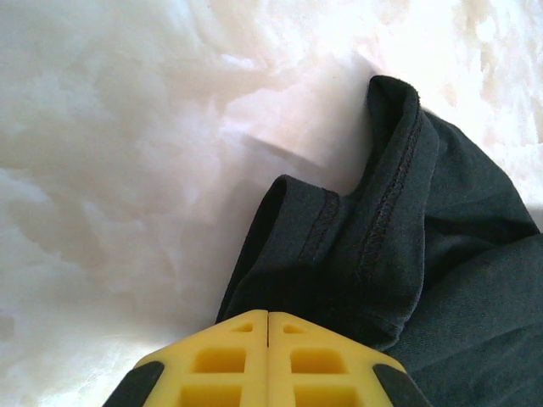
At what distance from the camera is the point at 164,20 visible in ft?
0.378

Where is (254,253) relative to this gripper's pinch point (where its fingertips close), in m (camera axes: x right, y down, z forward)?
(-0.005, -0.017, 0.031)

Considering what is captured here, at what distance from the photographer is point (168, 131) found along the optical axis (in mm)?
116

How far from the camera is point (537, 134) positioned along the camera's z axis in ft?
0.862

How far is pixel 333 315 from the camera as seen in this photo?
115 millimetres

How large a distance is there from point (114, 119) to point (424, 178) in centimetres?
11.8

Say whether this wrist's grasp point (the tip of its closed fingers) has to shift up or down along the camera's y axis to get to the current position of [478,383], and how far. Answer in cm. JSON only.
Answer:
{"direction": "down", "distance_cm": 7.8}

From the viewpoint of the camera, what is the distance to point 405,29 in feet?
0.595

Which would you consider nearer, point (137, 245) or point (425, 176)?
point (137, 245)

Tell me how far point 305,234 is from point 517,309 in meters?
0.145

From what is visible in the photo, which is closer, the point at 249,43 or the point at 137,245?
the point at 137,245

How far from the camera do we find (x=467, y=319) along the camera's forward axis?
0.534 ft

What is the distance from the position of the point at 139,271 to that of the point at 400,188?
0.100 m

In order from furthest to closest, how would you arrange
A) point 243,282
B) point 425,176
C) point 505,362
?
1. point 505,362
2. point 425,176
3. point 243,282

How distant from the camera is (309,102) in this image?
0.483ft

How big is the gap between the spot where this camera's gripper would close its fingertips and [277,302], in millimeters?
26

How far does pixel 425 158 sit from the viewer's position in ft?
0.456

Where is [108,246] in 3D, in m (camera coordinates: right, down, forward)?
(-0.050, 0.013, 0.106)

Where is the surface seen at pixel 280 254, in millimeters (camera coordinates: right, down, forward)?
(5, 17, 118)

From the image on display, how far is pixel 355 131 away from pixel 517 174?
168mm

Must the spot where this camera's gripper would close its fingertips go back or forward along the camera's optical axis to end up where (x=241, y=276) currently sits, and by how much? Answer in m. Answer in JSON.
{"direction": "forward", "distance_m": 0.030}

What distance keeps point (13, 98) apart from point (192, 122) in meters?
0.052

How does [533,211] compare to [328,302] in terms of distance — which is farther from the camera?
[533,211]

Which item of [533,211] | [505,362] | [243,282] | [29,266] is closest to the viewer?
[29,266]

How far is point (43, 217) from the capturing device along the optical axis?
0.319 ft

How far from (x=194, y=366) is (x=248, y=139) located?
8.7cm

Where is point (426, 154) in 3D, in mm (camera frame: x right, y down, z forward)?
(68, -22, 140)
